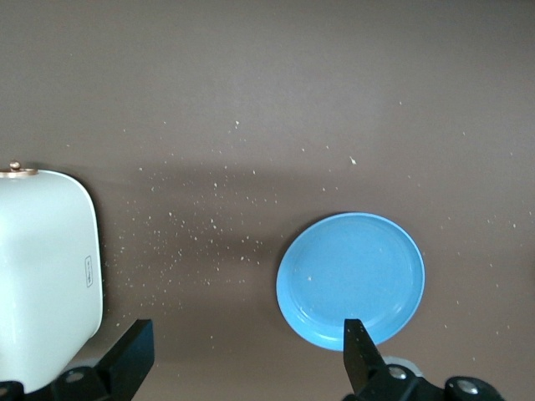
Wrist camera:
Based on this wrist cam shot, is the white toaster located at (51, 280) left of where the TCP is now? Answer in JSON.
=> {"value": true}
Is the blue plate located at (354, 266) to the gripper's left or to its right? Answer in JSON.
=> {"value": "right"}
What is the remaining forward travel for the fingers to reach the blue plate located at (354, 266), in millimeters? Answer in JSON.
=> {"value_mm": 275}
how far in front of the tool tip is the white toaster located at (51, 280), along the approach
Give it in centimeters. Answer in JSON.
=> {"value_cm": 14.7}
